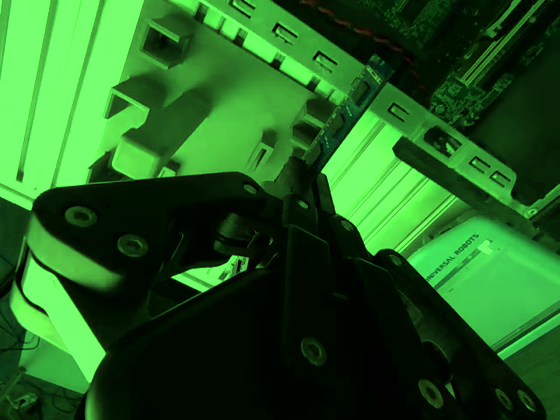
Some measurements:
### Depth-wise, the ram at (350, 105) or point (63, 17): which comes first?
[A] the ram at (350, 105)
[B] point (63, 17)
A

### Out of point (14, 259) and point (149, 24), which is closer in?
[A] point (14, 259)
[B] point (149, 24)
B

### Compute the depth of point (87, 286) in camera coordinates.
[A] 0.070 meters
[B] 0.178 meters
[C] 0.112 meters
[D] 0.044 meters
A

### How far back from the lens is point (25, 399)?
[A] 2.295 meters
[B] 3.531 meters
A

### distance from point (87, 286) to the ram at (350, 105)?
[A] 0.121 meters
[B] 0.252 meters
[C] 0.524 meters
A

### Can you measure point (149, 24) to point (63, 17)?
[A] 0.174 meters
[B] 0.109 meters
B

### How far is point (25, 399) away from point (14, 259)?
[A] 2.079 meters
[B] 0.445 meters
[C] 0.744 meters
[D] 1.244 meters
D

